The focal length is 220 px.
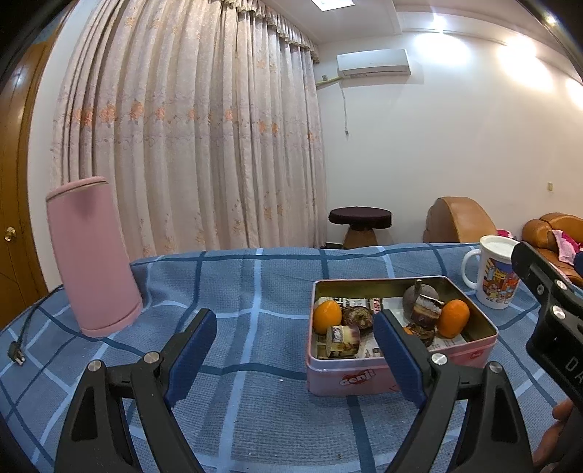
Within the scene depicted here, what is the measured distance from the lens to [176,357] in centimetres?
6.7

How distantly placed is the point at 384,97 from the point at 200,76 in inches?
76.05

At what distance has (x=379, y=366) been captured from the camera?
6.14 inches

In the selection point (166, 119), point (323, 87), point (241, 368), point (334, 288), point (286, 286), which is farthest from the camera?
point (323, 87)

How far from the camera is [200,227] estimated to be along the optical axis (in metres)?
1.21

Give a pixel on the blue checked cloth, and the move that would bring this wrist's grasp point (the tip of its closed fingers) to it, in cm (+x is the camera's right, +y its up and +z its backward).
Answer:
(255, 291), offset (-5.8, -2.8, -20.7)

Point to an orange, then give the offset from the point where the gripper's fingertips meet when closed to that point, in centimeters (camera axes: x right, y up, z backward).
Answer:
[327, 316], offset (3.9, -4.0, -11.6)

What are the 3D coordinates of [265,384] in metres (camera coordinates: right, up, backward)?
(-0.026, -0.123, -0.180)

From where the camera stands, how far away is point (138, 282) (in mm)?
343

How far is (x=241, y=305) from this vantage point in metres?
0.32

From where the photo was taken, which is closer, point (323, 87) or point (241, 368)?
point (241, 368)

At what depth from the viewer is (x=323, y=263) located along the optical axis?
0.35 meters

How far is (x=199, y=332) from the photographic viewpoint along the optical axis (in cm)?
8.7

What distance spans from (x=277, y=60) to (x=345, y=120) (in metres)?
1.07

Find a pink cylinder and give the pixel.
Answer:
(93, 255)

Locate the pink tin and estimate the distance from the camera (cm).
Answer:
(363,374), 15.9 cm

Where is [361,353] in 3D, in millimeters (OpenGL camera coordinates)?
(75, -113, -221)

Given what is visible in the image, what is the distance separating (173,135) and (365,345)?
129.0 centimetres

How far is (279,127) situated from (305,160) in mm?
501

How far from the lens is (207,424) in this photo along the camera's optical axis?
13.9cm

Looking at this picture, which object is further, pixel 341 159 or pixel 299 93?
pixel 341 159
